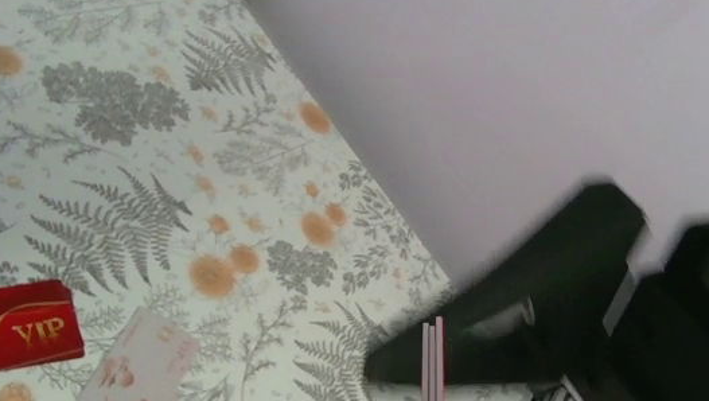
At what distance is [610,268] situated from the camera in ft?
0.464

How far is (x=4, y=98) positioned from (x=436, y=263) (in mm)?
476

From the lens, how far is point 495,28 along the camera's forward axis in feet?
2.233

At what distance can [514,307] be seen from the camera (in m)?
0.131

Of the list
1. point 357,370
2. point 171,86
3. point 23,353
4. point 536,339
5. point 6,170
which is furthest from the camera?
point 171,86

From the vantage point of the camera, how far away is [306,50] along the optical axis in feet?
2.719

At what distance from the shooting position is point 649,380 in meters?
0.152

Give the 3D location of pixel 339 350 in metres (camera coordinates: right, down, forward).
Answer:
(-0.013, 0.143, 0.553)

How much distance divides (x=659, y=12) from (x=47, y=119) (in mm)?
585

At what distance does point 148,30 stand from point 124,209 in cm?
23.1

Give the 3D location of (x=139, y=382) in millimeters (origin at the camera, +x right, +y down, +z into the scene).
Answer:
(-150, 129, 423)

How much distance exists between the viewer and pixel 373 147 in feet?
2.661

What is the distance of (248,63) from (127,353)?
1.296ft

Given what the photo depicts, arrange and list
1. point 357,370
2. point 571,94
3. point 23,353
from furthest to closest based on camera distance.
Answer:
point 571,94 → point 357,370 → point 23,353

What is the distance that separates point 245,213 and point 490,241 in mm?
337

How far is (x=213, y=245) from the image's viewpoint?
0.533m

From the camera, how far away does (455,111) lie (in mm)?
735

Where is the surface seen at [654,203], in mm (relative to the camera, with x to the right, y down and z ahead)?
(345, 3, 634)

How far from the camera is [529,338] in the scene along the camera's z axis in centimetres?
15.7

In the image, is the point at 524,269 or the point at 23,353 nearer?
the point at 524,269

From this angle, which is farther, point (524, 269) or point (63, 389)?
point (63, 389)

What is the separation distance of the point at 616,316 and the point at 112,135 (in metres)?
0.476
